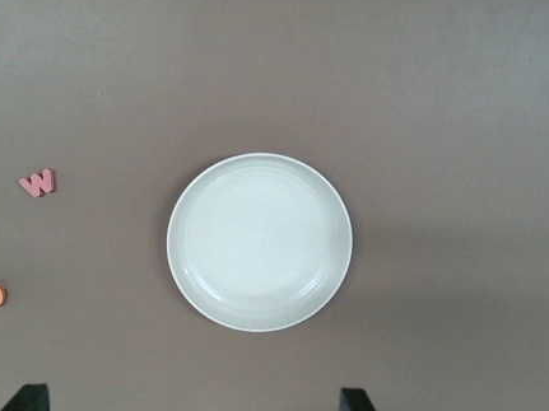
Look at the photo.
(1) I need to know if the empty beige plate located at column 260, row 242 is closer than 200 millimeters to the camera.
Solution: No.
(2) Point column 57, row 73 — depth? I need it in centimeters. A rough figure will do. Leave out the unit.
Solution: 50
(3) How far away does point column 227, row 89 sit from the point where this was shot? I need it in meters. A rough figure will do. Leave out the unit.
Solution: 0.52
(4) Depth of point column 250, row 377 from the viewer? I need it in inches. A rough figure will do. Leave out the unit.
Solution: 23
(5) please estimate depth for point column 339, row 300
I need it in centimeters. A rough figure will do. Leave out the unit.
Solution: 57
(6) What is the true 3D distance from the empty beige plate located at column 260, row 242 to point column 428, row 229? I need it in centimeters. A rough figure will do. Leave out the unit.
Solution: 19
